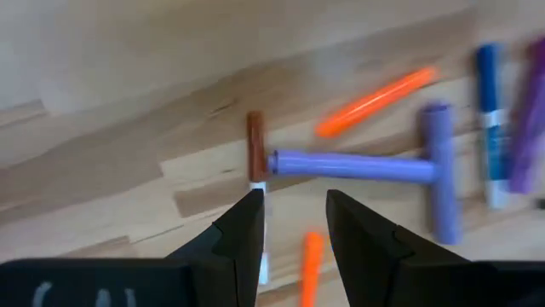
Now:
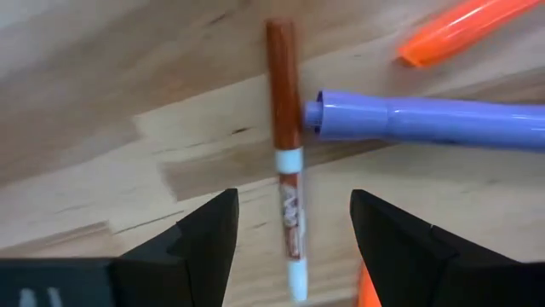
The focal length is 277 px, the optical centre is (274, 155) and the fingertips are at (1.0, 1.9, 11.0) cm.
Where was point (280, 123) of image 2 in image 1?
[253, 167]
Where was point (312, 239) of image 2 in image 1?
[271, 239]
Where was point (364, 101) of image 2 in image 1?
[300, 155]
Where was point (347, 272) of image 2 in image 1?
[293, 262]
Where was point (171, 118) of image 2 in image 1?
[185, 164]
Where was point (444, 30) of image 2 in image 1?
[340, 119]
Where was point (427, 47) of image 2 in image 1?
[330, 127]
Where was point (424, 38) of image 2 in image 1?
[329, 123]
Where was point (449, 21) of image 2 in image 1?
[342, 115]
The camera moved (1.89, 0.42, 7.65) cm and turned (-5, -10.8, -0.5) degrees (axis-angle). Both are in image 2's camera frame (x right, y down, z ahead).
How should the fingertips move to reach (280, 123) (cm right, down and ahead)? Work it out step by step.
Same point in image 1: (253, 167)
Lens distortion: small
With the camera's turn undone = (253, 167) rotated by (5, 10.8, 0.5) degrees = (305, 143)
Shift in x = 305 − 280 = 25 px
Pixels from centre = 305 − 274 = 31 px
Depth = (focal length × move right − pixels from centre × move ahead) / shift = (277 × 1.89 − 31 × 7.65) / 25 = (523.53 − 237.15) / 25 = 286.38 / 25 = 11.5 cm
Right of the camera = (x − centre x) × depth / focal length = (280 − 274) × 11.5 / 277 = 0.2 cm
Down from the camera = (y − centre y) × depth / focal length = (123 − 155) × 11.5 / 277 = -1.3 cm
From the fingertips = (right, down, depth) − fingertips = (0.2, -1.3, 11.5) − (1.0, 1.9, 11.0) = (-0.8, -3.2, 0.5) cm
Would the fingertips close on that exact spot? no
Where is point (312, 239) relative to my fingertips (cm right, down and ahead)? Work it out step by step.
Same point in image 1: (271, 239)
Lens distortion: small
With the camera's turn undone = (271, 239) rotated by (5, 10.8, 0.5) degrees = (323, 214)
Shift in y = 214 − 239 = -25 px
Pixels from centre = 214 − 155 = 59 px
Depth = (focal length × move down − pixels from centre × move ahead) / shift = (277 × 0.42 − 59 × 7.65) / (-25) = (116.34 − 451.35) / (-25) = -335.01 / (-25) = 13.4 cm
Right of the camera = (x − centre x) × depth / focal length = (312 − 274) × 13.4 / 277 = 1.8 cm
Down from the camera = (y − centre y) × depth / focal length = (239 − 155) × 13.4 / 277 = 4.1 cm
From the fingertips = (right, down, depth) − fingertips = (1.8, 4.1, 13.4) − (1.0, 1.9, 11.0) = (0.8, 2.2, 2.4) cm
Would the fingertips close on that exact spot? no
